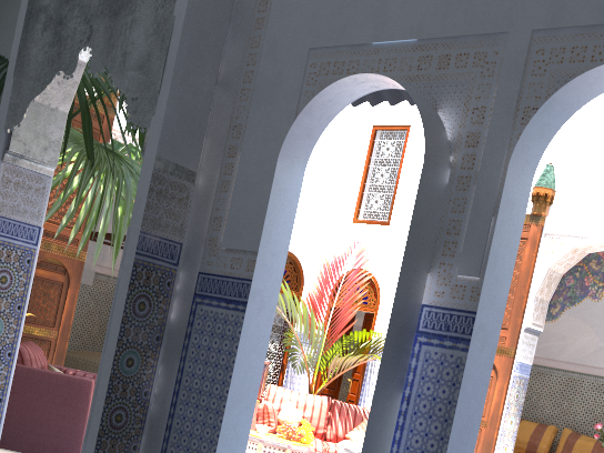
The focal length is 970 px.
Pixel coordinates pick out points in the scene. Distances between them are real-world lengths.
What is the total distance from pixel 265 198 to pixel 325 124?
37 centimetres

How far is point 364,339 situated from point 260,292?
5.44 meters

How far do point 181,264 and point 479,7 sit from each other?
5.12 feet

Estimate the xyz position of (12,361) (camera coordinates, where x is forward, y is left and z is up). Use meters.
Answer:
(4.70, 1.41, -0.65)

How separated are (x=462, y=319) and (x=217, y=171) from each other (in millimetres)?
1391

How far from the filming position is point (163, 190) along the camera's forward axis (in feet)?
13.0

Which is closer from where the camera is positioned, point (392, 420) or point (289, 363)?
point (392, 420)

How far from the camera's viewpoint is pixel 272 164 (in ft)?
12.4

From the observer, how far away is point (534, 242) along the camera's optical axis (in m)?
8.18

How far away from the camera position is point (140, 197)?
12.6 feet

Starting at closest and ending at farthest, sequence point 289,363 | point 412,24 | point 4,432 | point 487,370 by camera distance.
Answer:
point 487,370 < point 412,24 < point 4,432 < point 289,363

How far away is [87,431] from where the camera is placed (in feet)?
12.2

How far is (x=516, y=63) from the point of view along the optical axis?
10.3 ft

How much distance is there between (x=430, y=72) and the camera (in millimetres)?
3378

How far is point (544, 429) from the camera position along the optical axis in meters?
10.0

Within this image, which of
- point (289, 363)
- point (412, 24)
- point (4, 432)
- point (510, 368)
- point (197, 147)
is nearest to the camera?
point (412, 24)

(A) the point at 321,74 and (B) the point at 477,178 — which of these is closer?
(B) the point at 477,178

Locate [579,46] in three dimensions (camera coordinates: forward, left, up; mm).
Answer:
(3016, -827, 528)

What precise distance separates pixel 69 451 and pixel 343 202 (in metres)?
4.67

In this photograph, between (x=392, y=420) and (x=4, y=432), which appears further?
(x=4, y=432)

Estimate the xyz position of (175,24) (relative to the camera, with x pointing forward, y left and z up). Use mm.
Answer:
(3918, 483, 760)

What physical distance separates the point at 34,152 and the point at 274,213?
65.5 inches

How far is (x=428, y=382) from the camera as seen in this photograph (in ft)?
10.1
